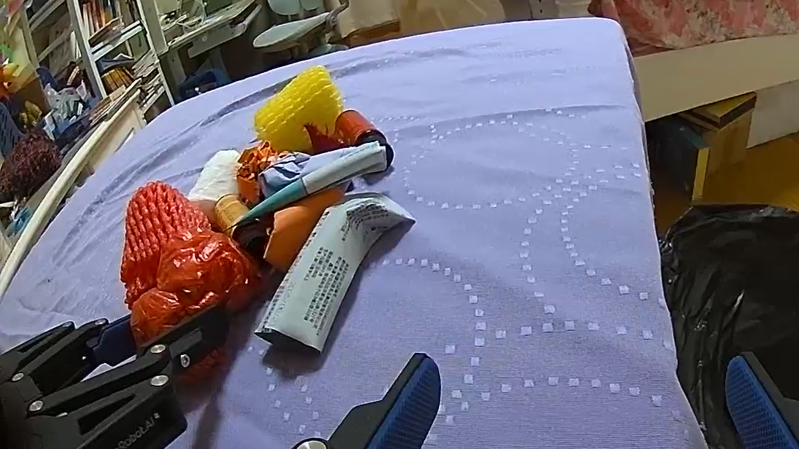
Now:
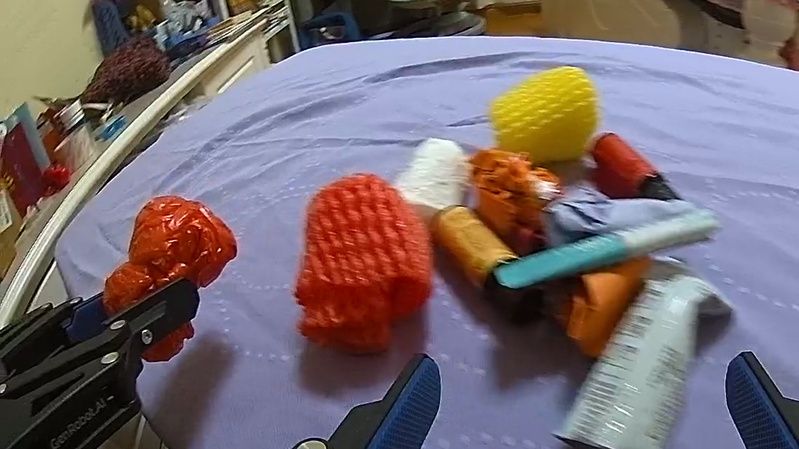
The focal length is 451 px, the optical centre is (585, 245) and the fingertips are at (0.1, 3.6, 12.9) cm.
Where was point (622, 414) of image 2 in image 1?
[282, 304]
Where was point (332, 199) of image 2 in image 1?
[134, 204]
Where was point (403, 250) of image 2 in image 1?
[173, 225]
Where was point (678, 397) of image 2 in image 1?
[330, 287]
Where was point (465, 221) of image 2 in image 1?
[228, 203]
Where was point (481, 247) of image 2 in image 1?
[233, 217]
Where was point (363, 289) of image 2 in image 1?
[152, 260]
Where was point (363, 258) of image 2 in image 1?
[150, 238]
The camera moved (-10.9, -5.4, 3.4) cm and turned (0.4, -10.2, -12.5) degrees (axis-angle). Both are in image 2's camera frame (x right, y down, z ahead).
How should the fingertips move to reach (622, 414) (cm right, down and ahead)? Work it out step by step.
In image 1: (282, 304)
Lens distortion: too large to triangulate
Estimated depth ≈ 13.9 cm
Right of the camera ≈ 1.2 cm
Down from the camera ≈ 5.5 cm
From the fingertips = (right, down, depth) − fingertips = (1.2, 5.5, 13.9) − (0.1, 3.6, 12.9) = (1.1, 1.9, 1.0) cm
If I closed now, would that point be between the fingertips? no
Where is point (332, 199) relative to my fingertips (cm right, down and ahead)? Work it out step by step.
In image 1: (134, 204)
Lens distortion: too large to triangulate
Estimated depth ≈ 16.6 cm
Right of the camera ≈ -10.5 cm
Down from the camera ≈ -1.9 cm
From the fingertips = (right, down, depth) − fingertips = (-10.5, -1.9, 16.6) − (0.1, 3.6, 12.9) = (-10.6, -5.5, 3.7) cm
If I closed now, would that point be between the fingertips? no
